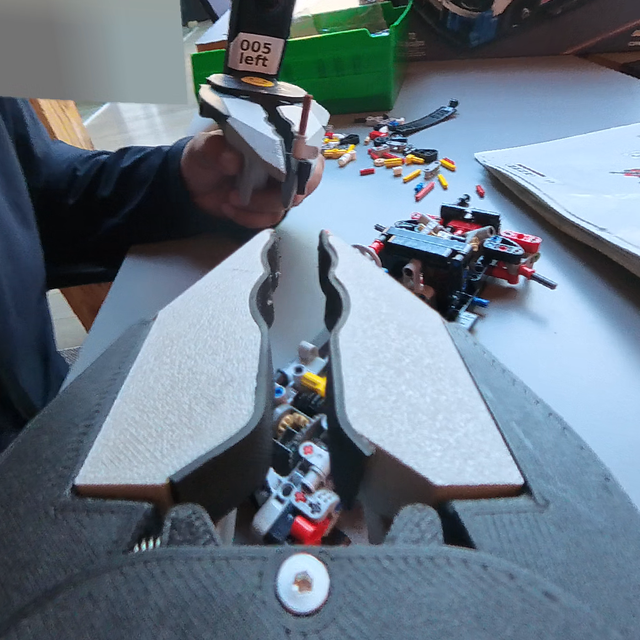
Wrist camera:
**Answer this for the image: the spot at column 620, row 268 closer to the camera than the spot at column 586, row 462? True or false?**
false

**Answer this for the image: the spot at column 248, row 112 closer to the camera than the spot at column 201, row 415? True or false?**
false

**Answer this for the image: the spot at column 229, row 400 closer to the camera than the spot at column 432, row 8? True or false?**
true

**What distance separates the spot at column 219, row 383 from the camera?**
approximately 8.1 centimeters

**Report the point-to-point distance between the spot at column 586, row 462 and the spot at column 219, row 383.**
approximately 6.0 centimeters

